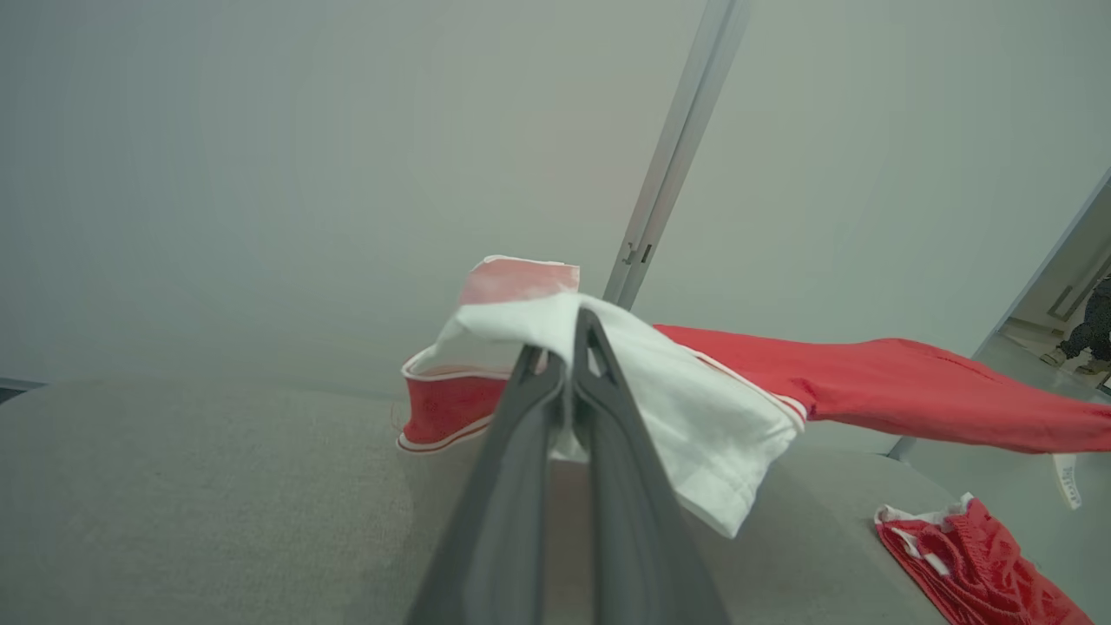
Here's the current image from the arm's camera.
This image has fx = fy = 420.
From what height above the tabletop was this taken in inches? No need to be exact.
11 inches
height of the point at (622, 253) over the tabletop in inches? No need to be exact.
5 inches
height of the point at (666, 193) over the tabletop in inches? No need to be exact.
9 inches
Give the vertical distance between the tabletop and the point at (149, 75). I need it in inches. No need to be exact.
9 inches
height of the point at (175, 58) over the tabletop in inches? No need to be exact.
9 inches
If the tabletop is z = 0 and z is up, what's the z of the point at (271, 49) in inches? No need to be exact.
11 inches
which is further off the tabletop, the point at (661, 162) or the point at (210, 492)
the point at (661, 162)
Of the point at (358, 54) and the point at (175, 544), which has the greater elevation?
the point at (358, 54)
